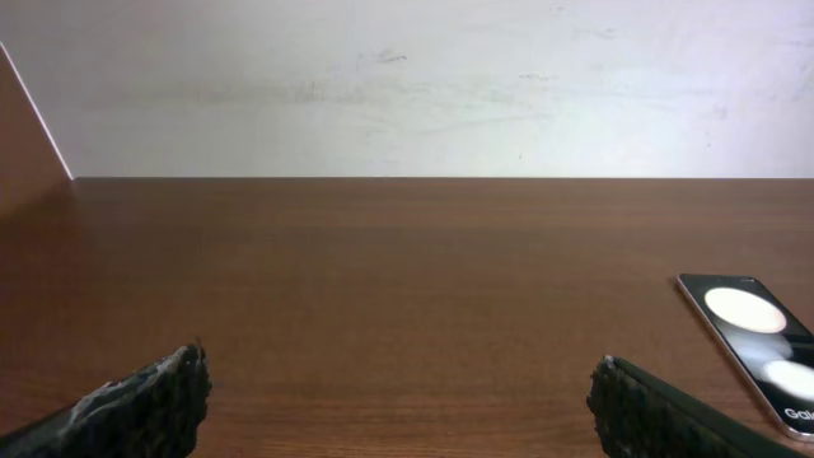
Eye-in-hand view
With the gripper as reference, the phone at [767, 341] sits to the right.
Measured along the approach axis, the fingertips are short of the phone at [767, 341] by 18.0 cm.
